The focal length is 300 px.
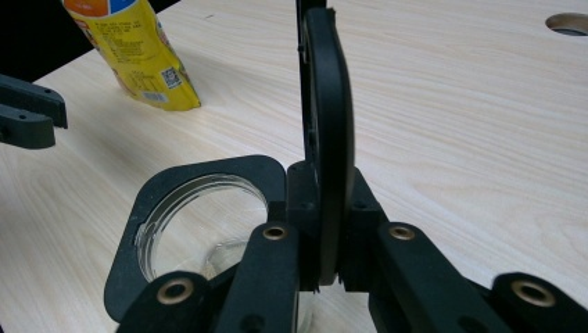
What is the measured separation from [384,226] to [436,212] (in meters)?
0.147

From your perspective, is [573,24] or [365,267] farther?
[573,24]

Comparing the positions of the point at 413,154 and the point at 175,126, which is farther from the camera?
the point at 175,126

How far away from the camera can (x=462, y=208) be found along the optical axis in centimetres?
20.1

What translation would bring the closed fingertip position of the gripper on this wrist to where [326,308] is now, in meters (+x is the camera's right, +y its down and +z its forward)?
(0.011, 0.077, 0.063)

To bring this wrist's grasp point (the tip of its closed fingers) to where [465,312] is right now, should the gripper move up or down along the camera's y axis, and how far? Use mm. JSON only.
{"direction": "down", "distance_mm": 18}

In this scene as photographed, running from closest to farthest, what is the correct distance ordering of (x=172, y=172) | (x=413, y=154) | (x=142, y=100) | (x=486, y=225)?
(x=172, y=172), (x=486, y=225), (x=413, y=154), (x=142, y=100)

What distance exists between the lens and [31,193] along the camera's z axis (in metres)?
0.275

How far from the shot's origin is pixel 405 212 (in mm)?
206

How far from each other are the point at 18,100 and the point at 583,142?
385 mm

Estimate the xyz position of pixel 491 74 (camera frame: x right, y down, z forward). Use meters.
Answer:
(0.187, -0.087, 0.282)

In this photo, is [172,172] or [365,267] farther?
[172,172]

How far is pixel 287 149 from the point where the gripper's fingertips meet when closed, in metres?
0.151

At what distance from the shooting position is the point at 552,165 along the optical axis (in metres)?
0.211

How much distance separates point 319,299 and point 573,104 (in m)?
0.256

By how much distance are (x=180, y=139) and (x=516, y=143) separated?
0.286 m

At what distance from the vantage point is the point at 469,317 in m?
0.048

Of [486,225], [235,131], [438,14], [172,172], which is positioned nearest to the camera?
[172,172]

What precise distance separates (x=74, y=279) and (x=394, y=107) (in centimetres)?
28.8

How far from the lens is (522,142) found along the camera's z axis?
0.747 feet

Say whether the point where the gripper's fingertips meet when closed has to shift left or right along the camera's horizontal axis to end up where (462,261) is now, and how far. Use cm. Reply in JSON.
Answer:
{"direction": "right", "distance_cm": 9.3}

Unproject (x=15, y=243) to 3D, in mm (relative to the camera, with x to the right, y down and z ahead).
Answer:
(-224, 62, 242)

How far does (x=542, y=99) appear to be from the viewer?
0.829ft

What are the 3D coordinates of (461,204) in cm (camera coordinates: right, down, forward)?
(11.4, 2.6, 20.3)

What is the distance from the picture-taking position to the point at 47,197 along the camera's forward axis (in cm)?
26.9

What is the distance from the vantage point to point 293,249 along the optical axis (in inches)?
2.69

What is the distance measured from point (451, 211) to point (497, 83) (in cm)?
15.0
